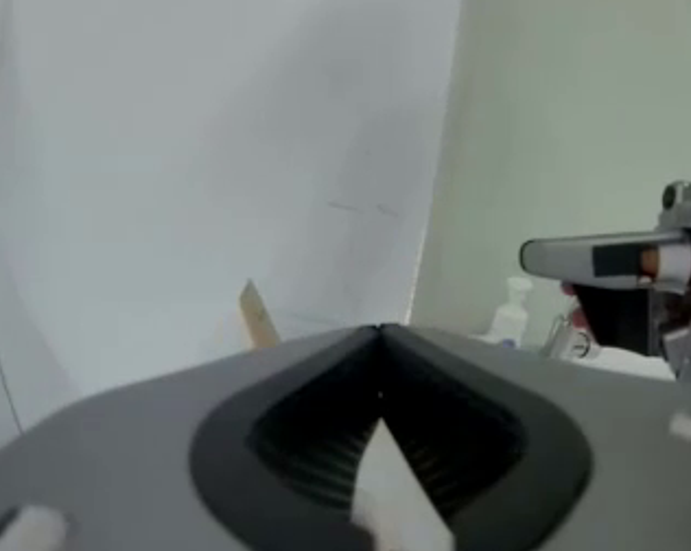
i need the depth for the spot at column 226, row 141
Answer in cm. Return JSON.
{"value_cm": 47.4}
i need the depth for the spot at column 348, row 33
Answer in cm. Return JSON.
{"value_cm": 40.4}
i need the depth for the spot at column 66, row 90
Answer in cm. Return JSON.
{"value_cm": 45.5}
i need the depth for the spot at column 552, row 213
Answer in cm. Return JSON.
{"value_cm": 64.0}
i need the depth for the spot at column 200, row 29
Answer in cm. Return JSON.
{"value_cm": 41.0}
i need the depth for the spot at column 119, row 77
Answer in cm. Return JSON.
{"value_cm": 44.3}
